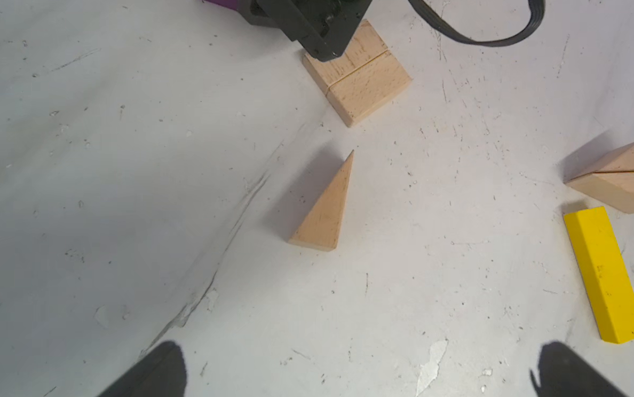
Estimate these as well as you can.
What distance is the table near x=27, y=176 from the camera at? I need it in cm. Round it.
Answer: Roughly 22 cm.
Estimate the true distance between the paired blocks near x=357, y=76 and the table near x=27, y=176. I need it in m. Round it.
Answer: About 0.20 m.
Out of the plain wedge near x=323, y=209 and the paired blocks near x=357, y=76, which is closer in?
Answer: I'd say the plain wedge.
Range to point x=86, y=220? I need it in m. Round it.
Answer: About 0.22 m from the camera.
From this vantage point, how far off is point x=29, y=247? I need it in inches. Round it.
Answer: 9 in or so.
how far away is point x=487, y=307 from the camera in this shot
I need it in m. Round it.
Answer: The depth is 0.24 m.
